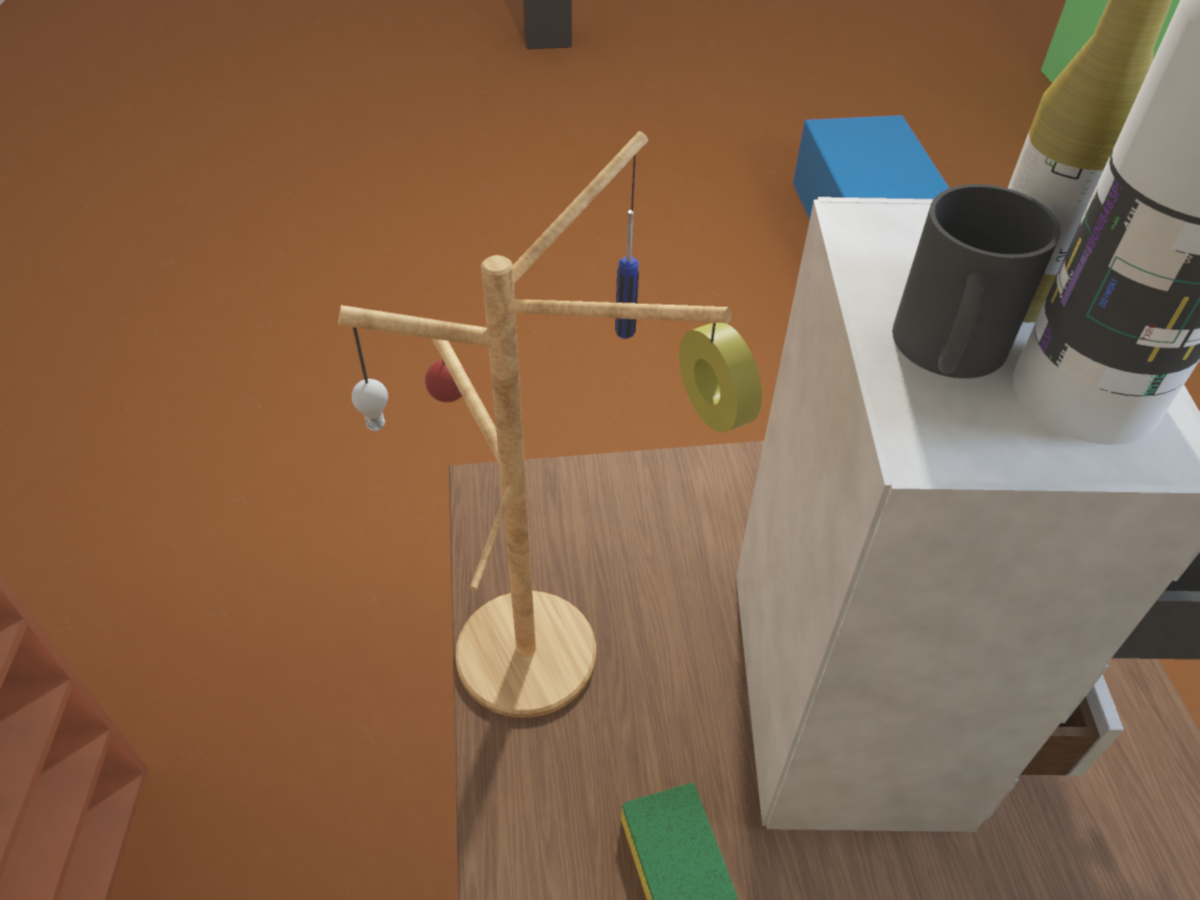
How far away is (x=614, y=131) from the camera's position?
128.00 inches

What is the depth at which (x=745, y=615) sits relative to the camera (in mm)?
1042

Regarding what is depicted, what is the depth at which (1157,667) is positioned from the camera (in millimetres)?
1042

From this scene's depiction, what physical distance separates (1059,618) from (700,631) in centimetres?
46.8

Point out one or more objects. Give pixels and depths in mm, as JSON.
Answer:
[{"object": "bulb", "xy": [371, 402], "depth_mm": 720}, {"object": "screwdriver", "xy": [627, 285], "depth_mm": 780}]

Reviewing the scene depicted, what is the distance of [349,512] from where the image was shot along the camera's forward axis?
2142mm

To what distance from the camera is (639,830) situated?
2.892 ft

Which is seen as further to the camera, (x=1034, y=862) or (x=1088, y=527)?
(x=1034, y=862)

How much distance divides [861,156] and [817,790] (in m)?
2.280

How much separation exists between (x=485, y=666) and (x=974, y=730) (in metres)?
0.483

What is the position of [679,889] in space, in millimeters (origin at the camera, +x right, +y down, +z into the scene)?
(69, 383, 847)

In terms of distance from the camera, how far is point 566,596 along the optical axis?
1.091m

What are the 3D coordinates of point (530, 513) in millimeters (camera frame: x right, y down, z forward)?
(-84, 76, 1170)

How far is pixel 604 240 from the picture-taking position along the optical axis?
9.308ft

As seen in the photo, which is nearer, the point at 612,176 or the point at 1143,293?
the point at 1143,293

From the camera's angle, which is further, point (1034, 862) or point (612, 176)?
point (1034, 862)

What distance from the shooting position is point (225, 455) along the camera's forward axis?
7.378 ft

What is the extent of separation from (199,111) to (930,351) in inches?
129.67
